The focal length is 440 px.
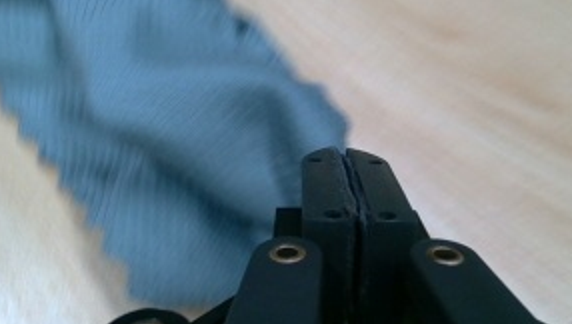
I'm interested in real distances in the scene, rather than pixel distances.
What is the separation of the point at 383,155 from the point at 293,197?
0.061 metres

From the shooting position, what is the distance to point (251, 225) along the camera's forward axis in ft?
0.386

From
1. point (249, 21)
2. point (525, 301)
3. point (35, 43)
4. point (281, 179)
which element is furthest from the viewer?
point (249, 21)

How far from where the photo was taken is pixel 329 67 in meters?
0.181

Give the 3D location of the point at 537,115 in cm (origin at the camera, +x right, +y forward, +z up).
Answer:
(10.3, 17.4, 1.9)

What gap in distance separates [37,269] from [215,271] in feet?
0.184

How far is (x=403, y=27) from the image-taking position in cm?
19.8

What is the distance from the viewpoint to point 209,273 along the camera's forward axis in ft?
0.373

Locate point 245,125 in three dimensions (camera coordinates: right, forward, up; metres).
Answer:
(-0.011, 0.117, 0.010)

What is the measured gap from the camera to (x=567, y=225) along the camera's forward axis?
5.79 inches

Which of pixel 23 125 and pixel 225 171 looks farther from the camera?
pixel 23 125

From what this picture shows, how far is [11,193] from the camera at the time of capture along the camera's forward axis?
141mm

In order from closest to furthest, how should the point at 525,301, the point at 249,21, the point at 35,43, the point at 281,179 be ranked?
the point at 281,179, the point at 525,301, the point at 35,43, the point at 249,21

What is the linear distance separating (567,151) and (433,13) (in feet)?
0.287

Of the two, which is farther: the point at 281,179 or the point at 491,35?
the point at 491,35

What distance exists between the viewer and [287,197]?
109 millimetres

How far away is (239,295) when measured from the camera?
62 mm

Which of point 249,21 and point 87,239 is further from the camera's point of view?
point 249,21

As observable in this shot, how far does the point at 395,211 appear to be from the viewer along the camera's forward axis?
8.0cm

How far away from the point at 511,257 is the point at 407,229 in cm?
8.5

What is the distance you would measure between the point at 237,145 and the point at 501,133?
0.111 meters

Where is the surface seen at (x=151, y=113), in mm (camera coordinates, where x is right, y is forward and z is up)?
(-36, 118, 13)
